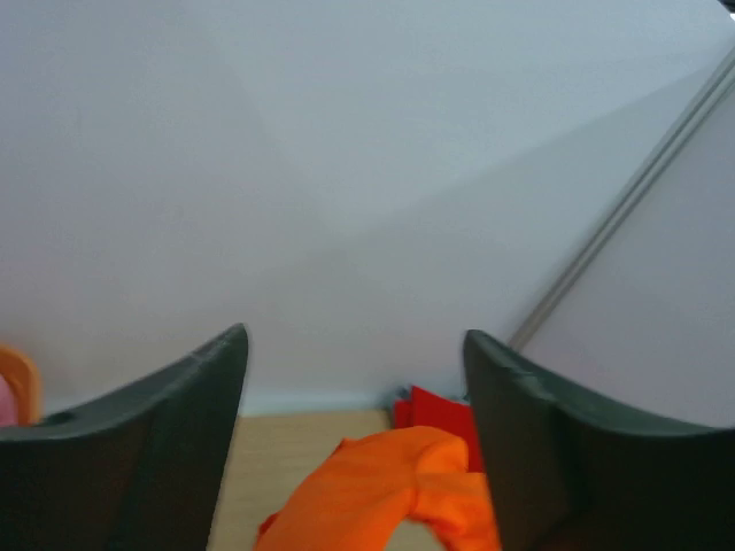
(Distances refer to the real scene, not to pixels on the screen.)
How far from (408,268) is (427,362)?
0.299m

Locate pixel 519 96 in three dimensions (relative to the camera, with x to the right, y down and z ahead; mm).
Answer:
(228, -274, 677)

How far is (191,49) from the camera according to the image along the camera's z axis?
480mm

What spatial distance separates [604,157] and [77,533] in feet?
3.045

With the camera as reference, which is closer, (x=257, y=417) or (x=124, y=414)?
(x=124, y=414)

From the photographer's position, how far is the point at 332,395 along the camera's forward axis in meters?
0.953

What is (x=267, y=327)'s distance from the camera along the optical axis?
76.8 cm

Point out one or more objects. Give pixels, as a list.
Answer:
- orange t-shirt (391, 488)

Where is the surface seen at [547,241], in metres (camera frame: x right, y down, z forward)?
(0.361, -0.074, 0.909)

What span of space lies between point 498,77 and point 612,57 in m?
0.203

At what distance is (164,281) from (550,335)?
816mm

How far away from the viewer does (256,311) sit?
0.737 m

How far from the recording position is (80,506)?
62 mm

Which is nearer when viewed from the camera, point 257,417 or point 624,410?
point 624,410

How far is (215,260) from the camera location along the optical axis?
0.649 m

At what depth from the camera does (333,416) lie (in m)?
0.935

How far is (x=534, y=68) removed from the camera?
2.148 ft

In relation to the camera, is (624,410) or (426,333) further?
(426,333)
